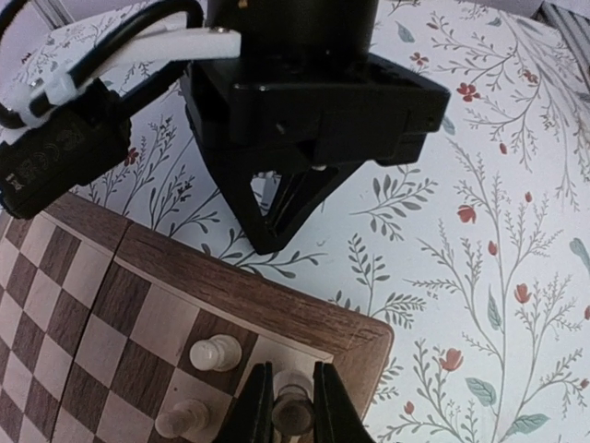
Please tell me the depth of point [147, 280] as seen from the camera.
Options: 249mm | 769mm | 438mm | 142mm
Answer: 142mm
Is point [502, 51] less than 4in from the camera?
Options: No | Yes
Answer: No
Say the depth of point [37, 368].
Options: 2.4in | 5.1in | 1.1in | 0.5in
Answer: 5.1in
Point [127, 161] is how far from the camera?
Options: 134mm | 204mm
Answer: 204mm
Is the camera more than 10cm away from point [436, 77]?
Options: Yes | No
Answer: Yes
